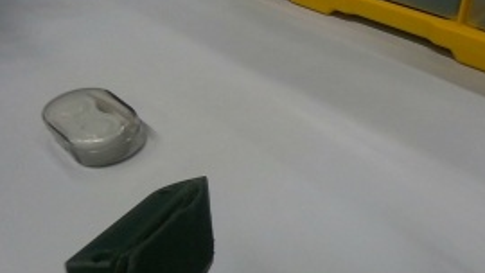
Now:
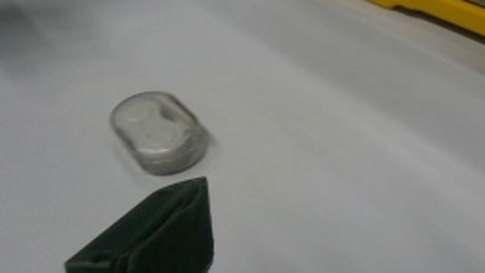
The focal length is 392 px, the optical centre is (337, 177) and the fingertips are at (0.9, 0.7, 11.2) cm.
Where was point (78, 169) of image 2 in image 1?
[6, 165]
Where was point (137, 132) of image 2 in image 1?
[71, 124]
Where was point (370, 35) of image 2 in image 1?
[310, 37]
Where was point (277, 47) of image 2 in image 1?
[218, 49]
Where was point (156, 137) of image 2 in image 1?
[91, 128]
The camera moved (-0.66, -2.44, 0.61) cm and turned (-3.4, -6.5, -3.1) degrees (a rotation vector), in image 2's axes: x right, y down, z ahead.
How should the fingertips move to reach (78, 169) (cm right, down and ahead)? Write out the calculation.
Match in image 1: (6, 165)
Lens distortion: small
With the camera's turn undone = (6, 165) rotated by (3.4, 6.5, 3.1) degrees = (76, 128)
Parallax in y = 128 - 169 = -41 px
Pixels from centre = 128 - 177 = -49 px
Depth = (focal length * move down - pixels from centre * move ahead) / parallax = (392 * (-2.44) - (-49) * 0.61) / (-41) = (-956.48 - (-29.89)) / (-41) = -926.59 / (-41) = 22.6 cm
Right of the camera ~ -15.1 cm
Down from the camera ~ -0.4 cm
Offset = (right, down, depth) - fingertips = (-15.1, -0.4, 22.6) - (0.9, 0.7, 11.2) = (-16.0, -1.1, 11.4) cm
Between the fingers? no
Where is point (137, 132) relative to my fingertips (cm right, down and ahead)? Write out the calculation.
Match in image 1: (71, 124)
Lens distortion: small
With the camera's turn undone = (71, 124) rotated by (3.4, 6.5, 3.1) degrees = (133, 92)
Parallax in y = 92 - 132 = -40 px
Pixels from centre = 92 - 177 = -85 px
Depth = (focal length * move down - pixels from centre * move ahead) / parallax = (392 * (-2.44) - (-85) * 0.61) / (-40) = (-956.48 - (-51.85)) / (-40) = -904.63 / (-40) = 22.6 cm
Right of the camera = (x - centre x) * depth / focal length = (137 - 337) * 22.6 / 392 = -11.5 cm
Down from the camera = (y - centre y) * depth / focal length = (132 - 177) * 22.6 / 392 = -2.6 cm
Offset = (right, down, depth) - fingertips = (-11.5, -2.6, 22.6) - (0.9, 0.7, 11.2) = (-12.4, -3.3, 11.4) cm
Between the fingers? no
